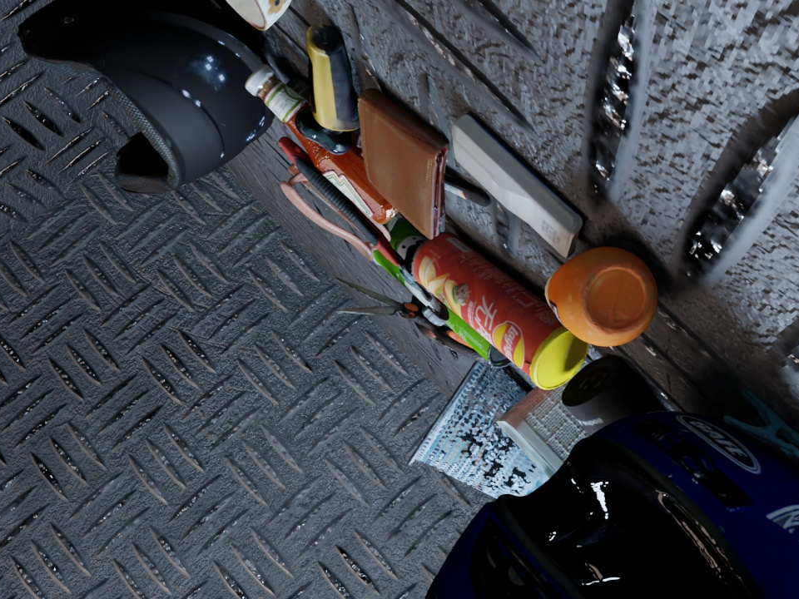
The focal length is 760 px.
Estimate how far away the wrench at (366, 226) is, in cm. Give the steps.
Edges: (277, 142), (444, 313)
True span parallel to the image plane ~ 26.9 cm
Apparent span = sqrt((444 - 277)**2 + (313 - 142)**2) = 239 px
Depth = focal length * true span / apparent span = 760 * 26.9 / 239 = 85.5 cm
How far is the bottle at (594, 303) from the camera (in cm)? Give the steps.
Edges: (544, 294), (658, 294)
True span parallel to the image plane ~ 8.2 cm
Apparent span = 658 - 544 = 114 px
Depth = focal length * true span / apparent span = 760 * 8.2 / 114 = 54.7 cm
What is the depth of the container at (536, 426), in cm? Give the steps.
Edges: (516, 403), (567, 457)
True span parallel to the image plane ~ 8.0 cm
Apparent span = sqrt((567 - 516)**2 + (457 - 403)**2) = 74 px
Depth = focal length * true span / apparent span = 760 * 8.0 / 74 = 82.2 cm
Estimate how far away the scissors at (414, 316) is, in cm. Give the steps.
Edges: (341, 309), (488, 359)
True span parallel to the image plane ~ 19.5 cm
Apparent span = sqrt((488 - 341)**2 + (359 - 309)**2) = 155 px
Depth = focal length * true span / apparent span = 760 * 19.5 / 155 = 95.6 cm
